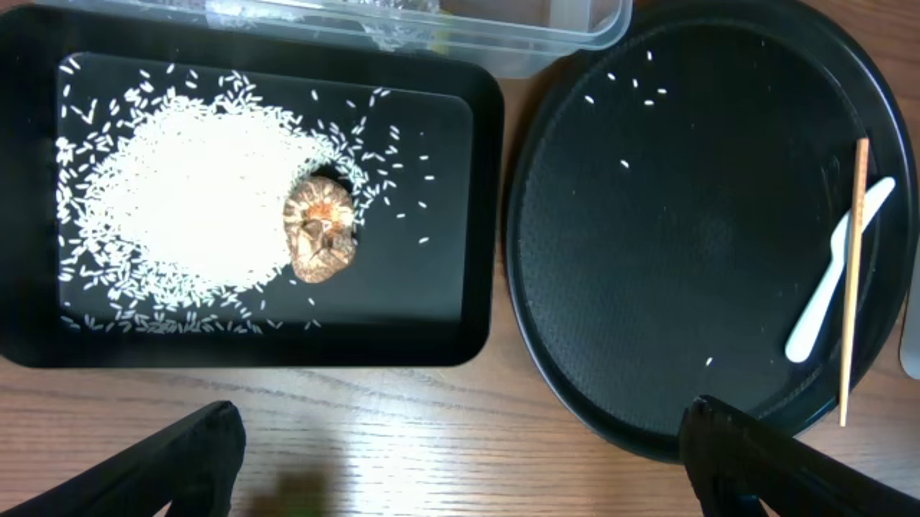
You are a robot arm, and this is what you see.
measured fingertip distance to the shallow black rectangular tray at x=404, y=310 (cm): 23
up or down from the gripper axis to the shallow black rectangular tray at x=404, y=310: down
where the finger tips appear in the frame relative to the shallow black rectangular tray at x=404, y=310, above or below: below
